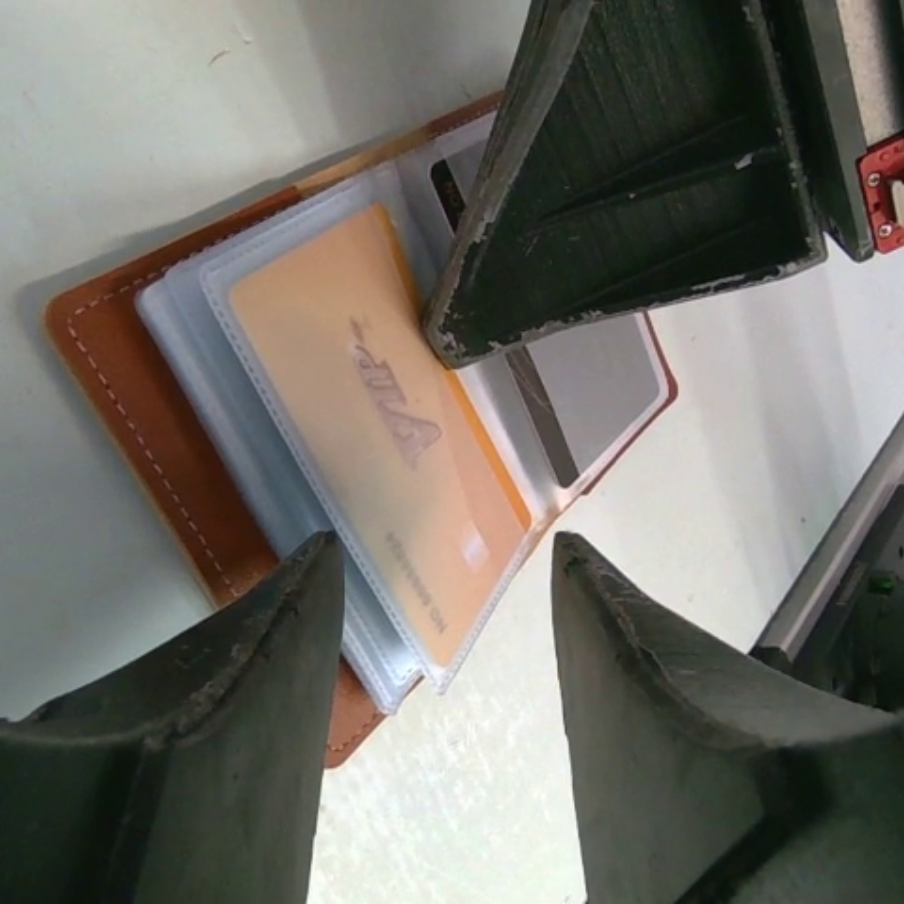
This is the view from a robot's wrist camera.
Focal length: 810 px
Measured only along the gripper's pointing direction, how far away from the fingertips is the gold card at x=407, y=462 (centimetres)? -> Still 2.5 centimetres.
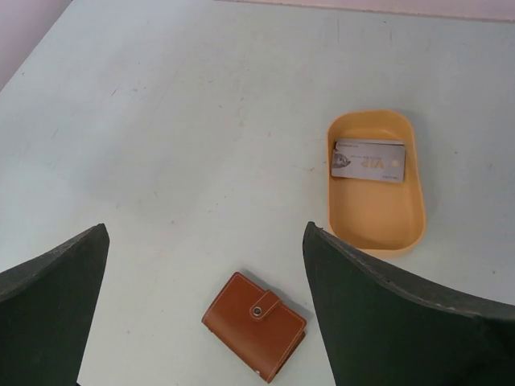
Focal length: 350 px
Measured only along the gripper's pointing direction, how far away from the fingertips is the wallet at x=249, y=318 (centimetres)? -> Still 6.0 centimetres.
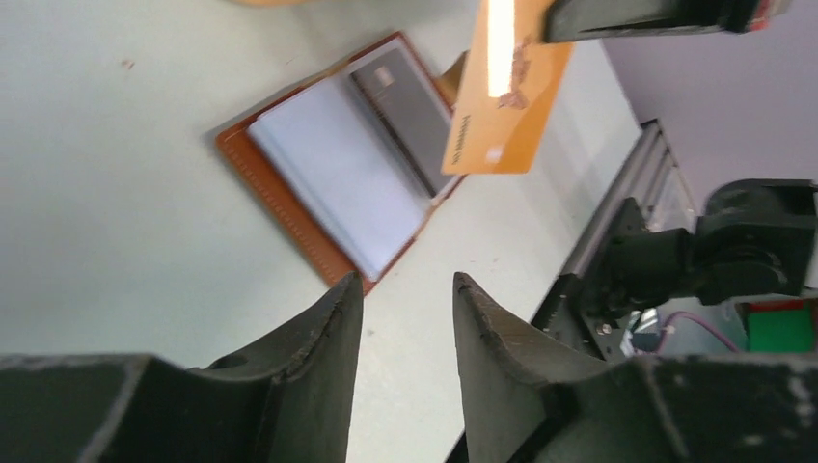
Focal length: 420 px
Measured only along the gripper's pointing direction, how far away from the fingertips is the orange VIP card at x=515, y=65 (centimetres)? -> Still 9.5 centimetres.
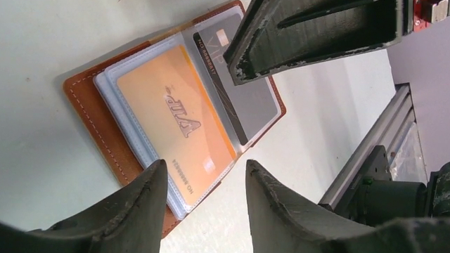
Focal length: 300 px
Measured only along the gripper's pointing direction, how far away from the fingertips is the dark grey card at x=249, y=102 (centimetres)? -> Still 8.2 centimetres.
